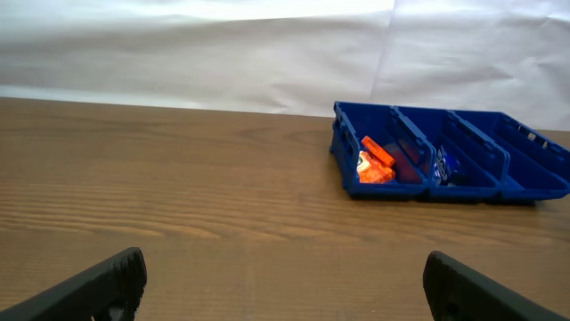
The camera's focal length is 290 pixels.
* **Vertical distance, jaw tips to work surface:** 16.5cm
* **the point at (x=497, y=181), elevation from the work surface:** 4.5cm
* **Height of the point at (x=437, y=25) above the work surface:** 19.9cm
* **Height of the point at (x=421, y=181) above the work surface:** 4.6cm
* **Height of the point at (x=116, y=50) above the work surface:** 10.9cm
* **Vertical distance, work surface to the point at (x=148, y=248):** 0.0cm
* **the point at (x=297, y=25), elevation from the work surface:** 17.8cm
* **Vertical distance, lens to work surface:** 24.7cm
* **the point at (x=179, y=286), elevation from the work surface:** 0.0cm
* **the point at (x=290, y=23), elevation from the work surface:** 18.0cm
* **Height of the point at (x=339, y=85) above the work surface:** 7.5cm
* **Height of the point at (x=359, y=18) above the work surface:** 19.8cm
